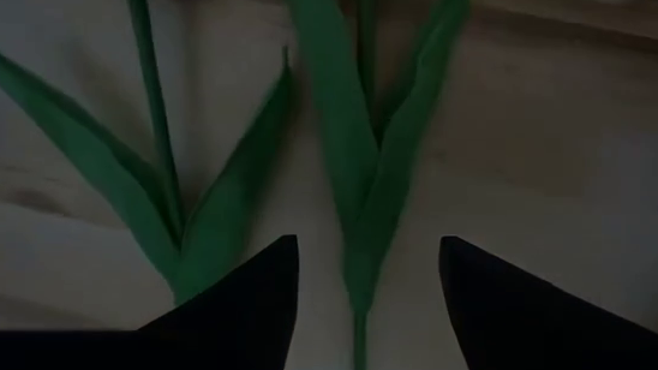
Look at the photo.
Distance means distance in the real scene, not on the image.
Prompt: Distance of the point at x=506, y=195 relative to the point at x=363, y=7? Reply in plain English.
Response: The distance is about 6.9 centimetres.

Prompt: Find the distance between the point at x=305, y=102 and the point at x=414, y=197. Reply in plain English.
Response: Roughly 4.5 centimetres in a straight line.

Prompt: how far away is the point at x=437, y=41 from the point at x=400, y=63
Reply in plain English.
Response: Straight line: 1.1 centimetres.

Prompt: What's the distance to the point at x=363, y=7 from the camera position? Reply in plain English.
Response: It's about 10.6 centimetres away.

